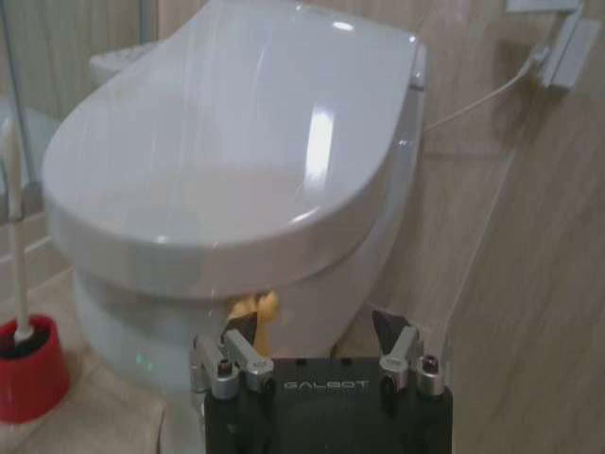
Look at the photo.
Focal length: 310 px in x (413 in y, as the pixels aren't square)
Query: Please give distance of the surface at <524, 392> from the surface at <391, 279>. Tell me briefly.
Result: Around 38.6 cm, point to point.
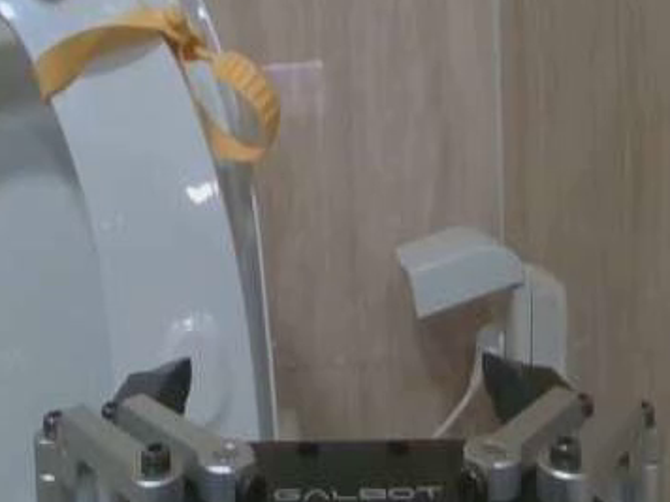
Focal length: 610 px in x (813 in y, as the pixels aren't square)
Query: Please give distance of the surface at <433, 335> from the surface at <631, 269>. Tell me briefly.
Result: Around 25.4 cm, point to point.
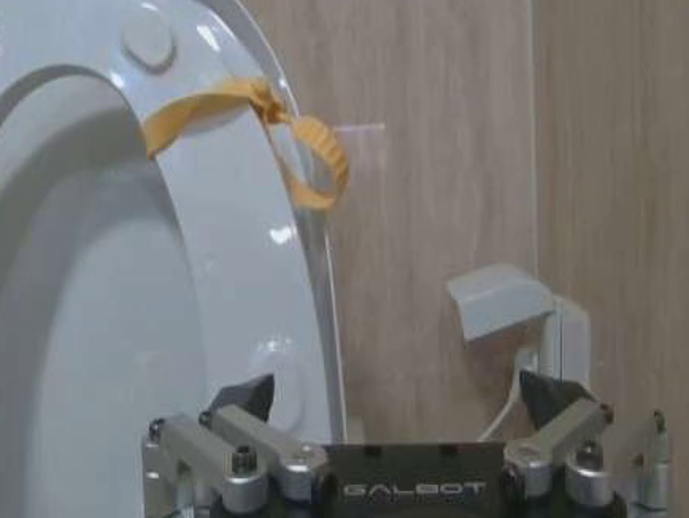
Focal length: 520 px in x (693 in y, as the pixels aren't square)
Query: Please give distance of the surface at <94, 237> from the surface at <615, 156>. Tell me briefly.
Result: Around 50.2 cm, point to point.
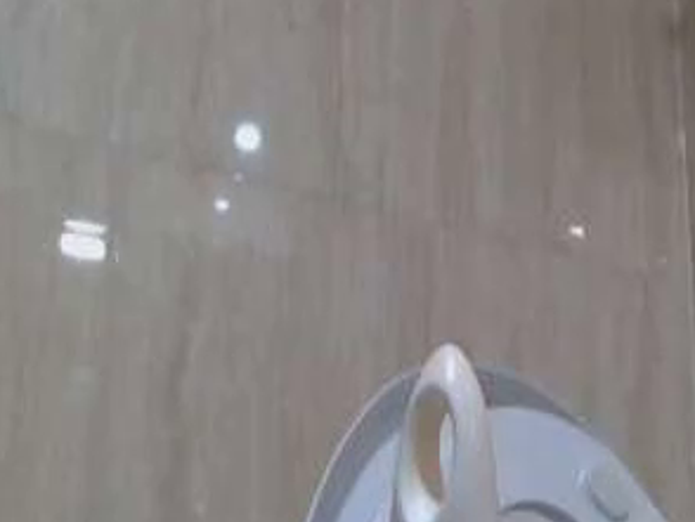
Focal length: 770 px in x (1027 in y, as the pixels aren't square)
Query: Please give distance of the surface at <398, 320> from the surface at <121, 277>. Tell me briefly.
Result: Around 31.3 cm, point to point.
